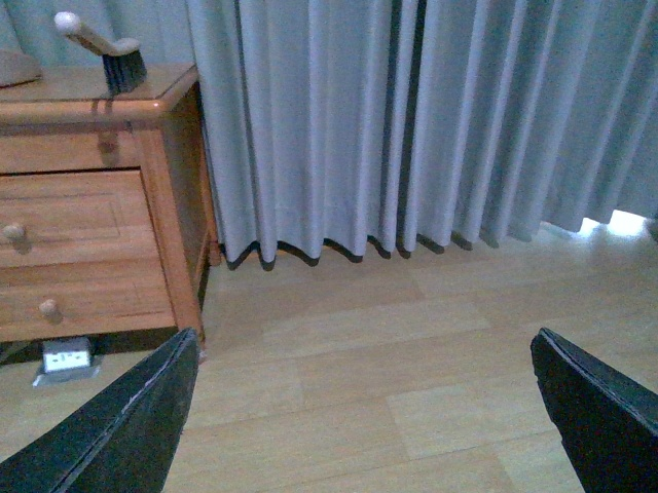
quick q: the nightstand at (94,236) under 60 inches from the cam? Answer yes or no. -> yes
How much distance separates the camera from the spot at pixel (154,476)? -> 3.2 inches
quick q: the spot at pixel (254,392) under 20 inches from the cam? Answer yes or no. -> no
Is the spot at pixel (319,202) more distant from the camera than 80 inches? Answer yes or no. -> no
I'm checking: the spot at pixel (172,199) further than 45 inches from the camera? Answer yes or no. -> no
